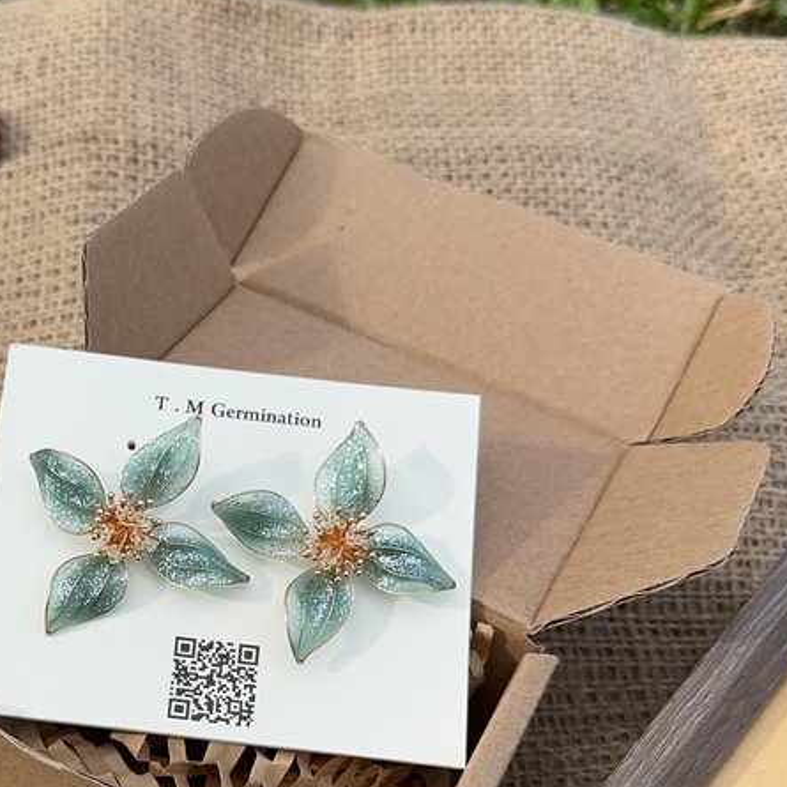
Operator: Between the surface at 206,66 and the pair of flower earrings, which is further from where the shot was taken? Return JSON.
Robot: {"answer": "surface at 206,66"}
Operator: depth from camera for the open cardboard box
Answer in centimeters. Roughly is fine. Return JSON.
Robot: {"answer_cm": 46}
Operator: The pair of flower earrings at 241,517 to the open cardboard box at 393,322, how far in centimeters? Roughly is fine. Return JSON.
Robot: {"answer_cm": 7}
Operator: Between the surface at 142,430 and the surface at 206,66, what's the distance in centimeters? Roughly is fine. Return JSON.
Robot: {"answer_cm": 15}
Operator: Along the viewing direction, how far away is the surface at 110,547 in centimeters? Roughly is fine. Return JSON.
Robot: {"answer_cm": 41}
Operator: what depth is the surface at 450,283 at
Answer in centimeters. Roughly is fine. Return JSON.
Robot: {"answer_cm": 46}
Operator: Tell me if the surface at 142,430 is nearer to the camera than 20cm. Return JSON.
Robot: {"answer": false}
